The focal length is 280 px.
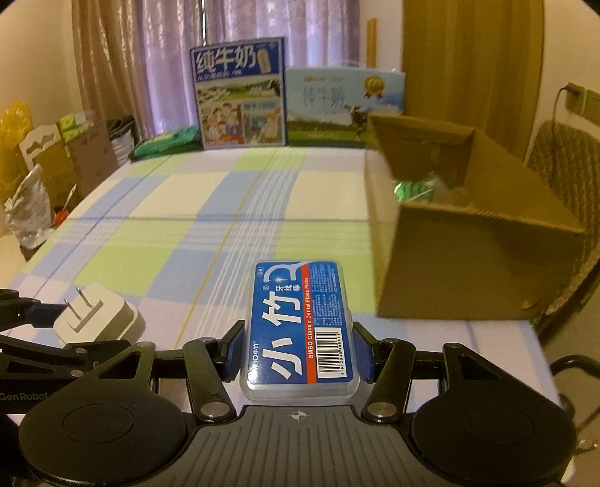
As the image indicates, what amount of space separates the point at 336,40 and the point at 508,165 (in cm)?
129.4

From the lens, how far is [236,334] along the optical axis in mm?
112

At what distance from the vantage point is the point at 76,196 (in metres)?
0.993

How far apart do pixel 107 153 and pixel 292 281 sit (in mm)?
1559

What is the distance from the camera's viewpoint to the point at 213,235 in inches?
15.56

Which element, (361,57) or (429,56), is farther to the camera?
(361,57)

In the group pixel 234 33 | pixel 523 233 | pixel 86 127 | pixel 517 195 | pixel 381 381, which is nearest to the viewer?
pixel 381 381

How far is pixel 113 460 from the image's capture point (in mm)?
32

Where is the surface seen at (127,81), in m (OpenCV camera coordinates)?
(-1.039, -1.007, 1.299)

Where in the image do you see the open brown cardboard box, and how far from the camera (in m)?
(470, 270), 0.217 m

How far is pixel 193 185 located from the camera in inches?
20.96

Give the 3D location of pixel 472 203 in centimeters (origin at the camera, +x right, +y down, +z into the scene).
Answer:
(32.0, -8.0, 45.9)

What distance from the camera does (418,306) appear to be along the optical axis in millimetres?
252

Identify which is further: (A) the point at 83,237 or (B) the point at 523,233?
(A) the point at 83,237

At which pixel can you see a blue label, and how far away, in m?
(299, 327), 0.119 m

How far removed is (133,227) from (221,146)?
34.9 cm

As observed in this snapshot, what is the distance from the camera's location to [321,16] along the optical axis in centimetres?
113.0

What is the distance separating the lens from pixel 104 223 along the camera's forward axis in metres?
0.441
